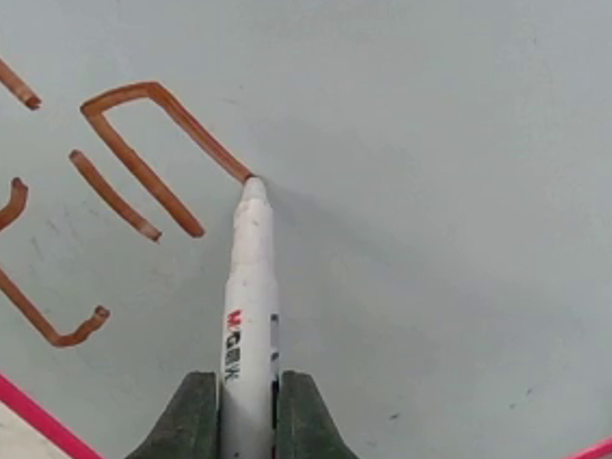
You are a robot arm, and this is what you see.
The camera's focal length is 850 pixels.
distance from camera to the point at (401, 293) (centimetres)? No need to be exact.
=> Looks like 20 centimetres.
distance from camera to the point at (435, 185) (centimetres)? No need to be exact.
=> Looks like 19 centimetres.
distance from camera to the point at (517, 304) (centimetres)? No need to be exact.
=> Looks like 21 centimetres.
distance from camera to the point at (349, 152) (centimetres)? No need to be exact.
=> Looks like 18 centimetres.
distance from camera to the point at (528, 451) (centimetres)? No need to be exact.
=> Looks like 25 centimetres.
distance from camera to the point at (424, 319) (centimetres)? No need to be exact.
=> Looks like 21 centimetres.
